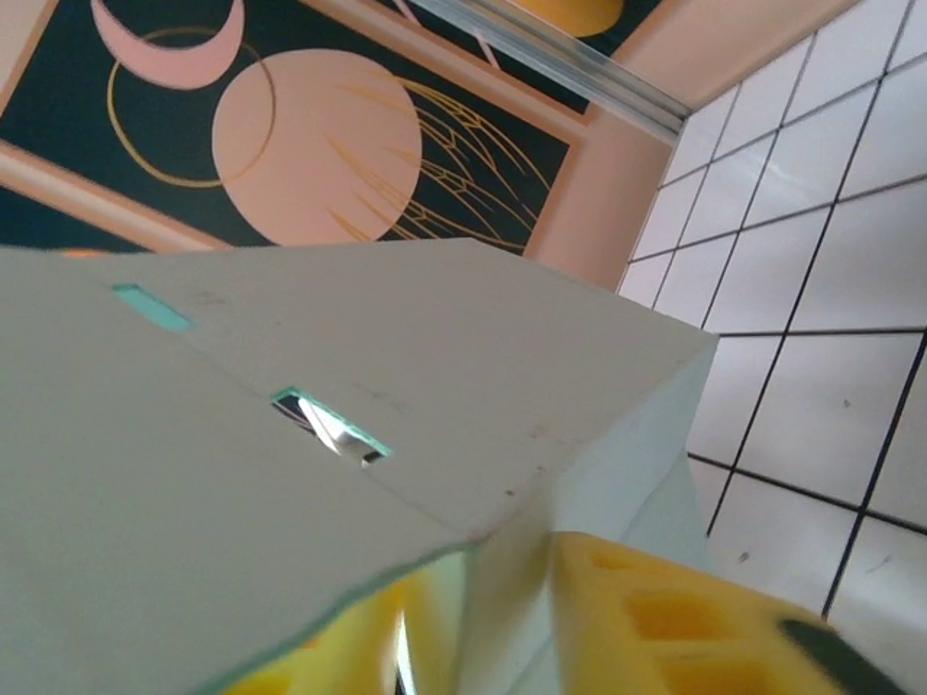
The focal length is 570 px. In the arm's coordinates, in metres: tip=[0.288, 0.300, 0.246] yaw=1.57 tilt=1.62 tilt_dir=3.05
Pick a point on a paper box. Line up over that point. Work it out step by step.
Paper box: at (290, 435)
Going straight down, the gripper lands: right of the image
Offset right in the image ≈ 0.015 m (measured in the arm's xy plane; from this camera angle, the point appears left of the landing spot)
Offset up in the image ≈ -0.011 m
Image right, in the arm's axes = (cos(yaw), sin(yaw)) = (cos(1.57), sin(1.57)) = (0.001, 1.000)
Image up, in the arm's axes = (-sin(yaw), cos(yaw)) = (-1.000, 0.001)
Move = offset right · image right + offset up · image up = 0.015 · (0.001, 1.000) + (-0.011) · (-1.000, 0.001) = (0.011, 0.015) m
Target = tip + move = (0.288, 0.300) + (0.011, 0.015) = (0.299, 0.315) m
Length of the move = √(0.011² + 0.015²) = 0.019 m
Lined up to begin with (within 0.02 m)? 0.019 < 0.02, so yes
